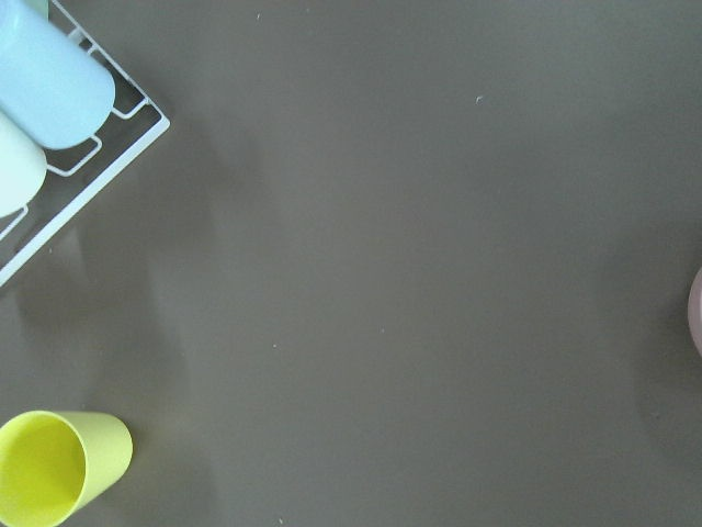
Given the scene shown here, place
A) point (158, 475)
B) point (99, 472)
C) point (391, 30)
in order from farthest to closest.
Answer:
point (391, 30), point (158, 475), point (99, 472)

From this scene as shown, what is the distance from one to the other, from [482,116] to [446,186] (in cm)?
7.0

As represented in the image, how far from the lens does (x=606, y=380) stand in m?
0.398

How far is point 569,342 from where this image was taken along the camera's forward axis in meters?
0.406

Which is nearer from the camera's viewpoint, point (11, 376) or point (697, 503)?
point (697, 503)

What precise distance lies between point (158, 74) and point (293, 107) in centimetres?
13.3

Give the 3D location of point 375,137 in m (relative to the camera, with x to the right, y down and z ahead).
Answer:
(0.021, -0.113, 0.447)

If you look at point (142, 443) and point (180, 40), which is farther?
point (180, 40)

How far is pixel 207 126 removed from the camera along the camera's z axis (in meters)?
0.461

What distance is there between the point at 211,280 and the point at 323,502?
20.2cm

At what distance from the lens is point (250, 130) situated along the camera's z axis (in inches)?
18.02

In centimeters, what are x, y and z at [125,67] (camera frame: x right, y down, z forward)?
(-21.2, -18.6, 47.7)

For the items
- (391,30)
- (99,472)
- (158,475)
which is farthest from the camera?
(391,30)

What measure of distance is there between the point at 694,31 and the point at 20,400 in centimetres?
66.3

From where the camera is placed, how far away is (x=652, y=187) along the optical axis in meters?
0.421

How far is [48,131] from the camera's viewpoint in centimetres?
35.9

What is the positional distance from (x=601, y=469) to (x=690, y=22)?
1.270ft

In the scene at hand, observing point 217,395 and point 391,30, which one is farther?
point 391,30

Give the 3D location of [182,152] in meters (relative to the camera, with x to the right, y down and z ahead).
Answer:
(-0.152, -0.103, 0.459)

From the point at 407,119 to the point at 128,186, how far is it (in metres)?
0.255

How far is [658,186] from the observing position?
42.1 cm

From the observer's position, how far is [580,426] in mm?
394

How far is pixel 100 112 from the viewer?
372 millimetres
